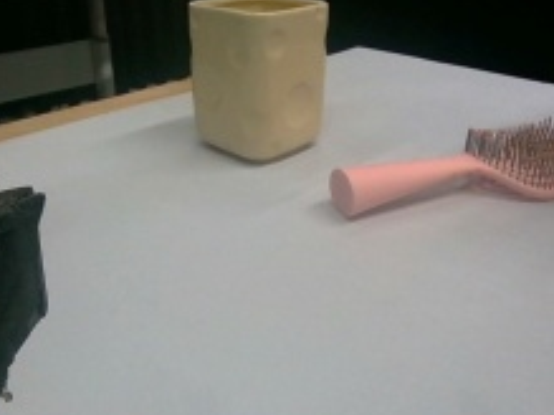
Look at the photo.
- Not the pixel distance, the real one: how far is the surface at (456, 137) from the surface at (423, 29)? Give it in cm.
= 93.8
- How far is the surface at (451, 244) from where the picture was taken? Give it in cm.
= 32.0
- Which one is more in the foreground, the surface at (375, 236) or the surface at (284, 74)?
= surface at (375, 236)
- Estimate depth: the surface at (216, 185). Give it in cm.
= 37.9
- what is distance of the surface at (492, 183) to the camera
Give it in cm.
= 38.9
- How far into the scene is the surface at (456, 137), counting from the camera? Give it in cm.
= 46.6
